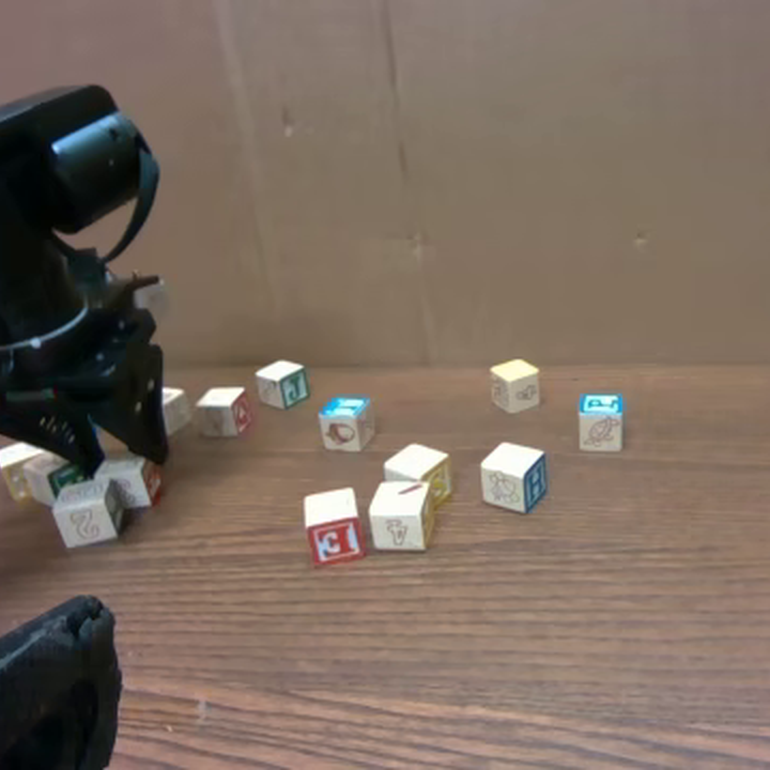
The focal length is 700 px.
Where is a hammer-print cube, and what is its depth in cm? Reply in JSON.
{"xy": [225, 413], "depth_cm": 54.9}
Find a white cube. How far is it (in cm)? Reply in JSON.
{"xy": [516, 463], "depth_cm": 43.2}
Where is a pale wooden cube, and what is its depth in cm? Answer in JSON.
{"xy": [403, 503], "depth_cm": 40.3}
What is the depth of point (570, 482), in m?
0.460
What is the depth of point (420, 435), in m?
0.534
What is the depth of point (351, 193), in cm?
58.7
